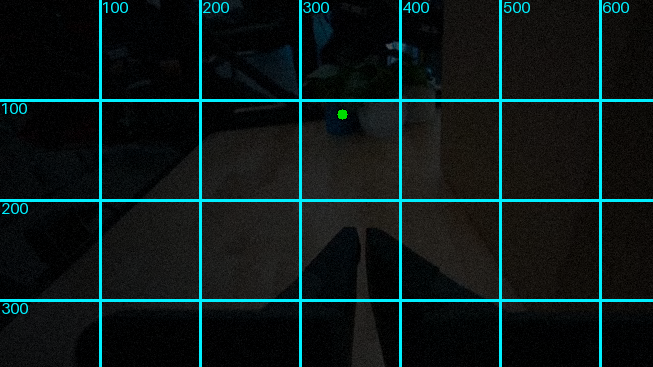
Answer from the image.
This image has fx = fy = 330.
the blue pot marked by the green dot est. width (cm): 6.3
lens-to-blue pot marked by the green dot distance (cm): 61.4
